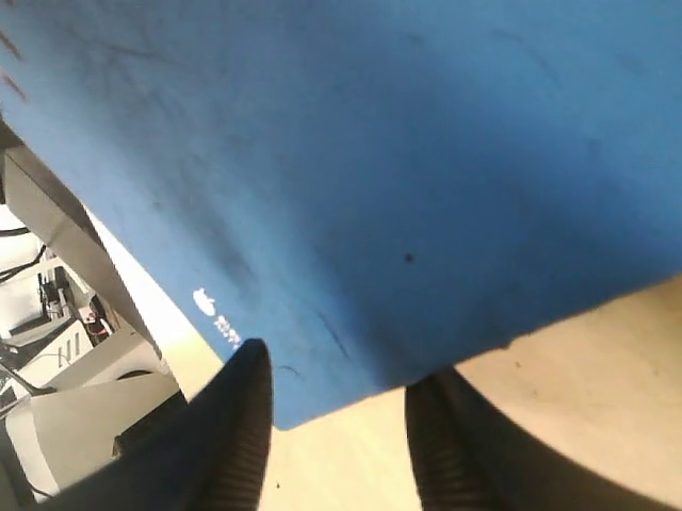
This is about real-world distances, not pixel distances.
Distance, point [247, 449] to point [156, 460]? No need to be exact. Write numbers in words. three centimetres
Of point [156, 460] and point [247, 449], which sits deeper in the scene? point [247, 449]
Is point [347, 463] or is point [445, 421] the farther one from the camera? point [347, 463]
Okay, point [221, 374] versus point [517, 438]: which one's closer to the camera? point [517, 438]
